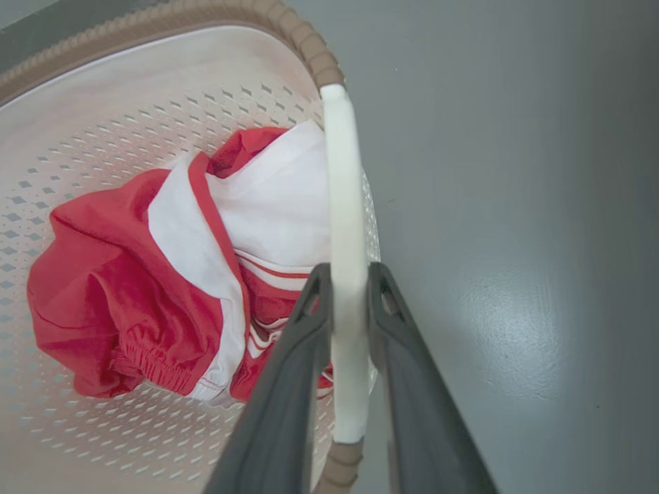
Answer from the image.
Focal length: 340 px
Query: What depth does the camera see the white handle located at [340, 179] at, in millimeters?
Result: 99 millimeters
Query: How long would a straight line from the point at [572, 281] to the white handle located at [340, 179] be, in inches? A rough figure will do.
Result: 7 inches
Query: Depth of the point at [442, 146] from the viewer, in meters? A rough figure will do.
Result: 0.24 meters
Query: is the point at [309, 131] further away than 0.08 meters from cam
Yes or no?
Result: yes
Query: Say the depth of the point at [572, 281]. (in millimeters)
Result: 202 millimeters
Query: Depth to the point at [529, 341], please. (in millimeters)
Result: 208 millimeters
